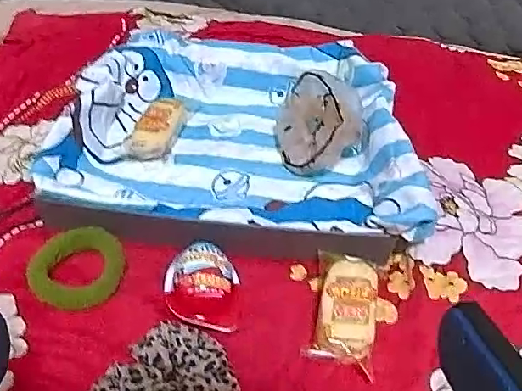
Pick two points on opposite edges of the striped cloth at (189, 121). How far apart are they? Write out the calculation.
Physical size ~ 31.8 cm
Edge pixels: (69, 109), (411, 145)
Size in the image = sqrt((411 - 69)**2 + (145 - 109)**2) = 344 px
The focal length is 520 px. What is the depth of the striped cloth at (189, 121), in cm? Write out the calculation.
Depth = focal length * physical size / size in the image = 520 * 31.8 / 344 = 48.1 cm
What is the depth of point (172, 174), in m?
0.487
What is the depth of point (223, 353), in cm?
33.4
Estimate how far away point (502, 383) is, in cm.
8.1
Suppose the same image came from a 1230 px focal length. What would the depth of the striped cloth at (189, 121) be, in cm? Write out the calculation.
Depth = focal length * physical size / size in the image = 1230 * 31.8 / 344 = 113.7 cm
